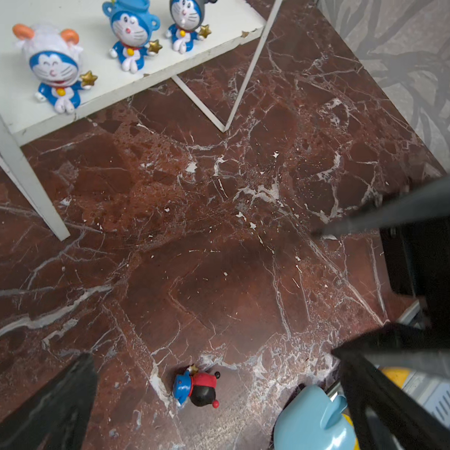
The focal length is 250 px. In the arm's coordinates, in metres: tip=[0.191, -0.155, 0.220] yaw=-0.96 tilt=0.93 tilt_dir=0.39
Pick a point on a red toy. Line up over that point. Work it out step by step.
Red toy: at (197, 387)
Going straight down, the gripper lands at: (161, 357)
Error right in the picture ≈ 0.035 m
Error up in the picture ≈ -0.026 m
Picture right, in the arm's axes = (cos(yaw), sin(yaw)) = (cos(-0.96), sin(-0.96)) = (0.574, -0.819)
Picture up, in the arm's axes = (-sin(yaw), cos(yaw)) = (0.819, 0.574)
Move = error right * picture right + error up * picture up = 0.035 * (0.574, -0.819) + (-0.026) * (0.819, 0.574) = (-0.001, -0.044) m
Target = tip + move = (0.191, -0.155) + (-0.001, -0.044) = (0.190, -0.199) m
Distance to move = sqrt((-0.001)^2 + (-0.044)^2) = 0.044 m
Lined up before moving (within 0.02 m)? 0.044 >= 0.02, so no
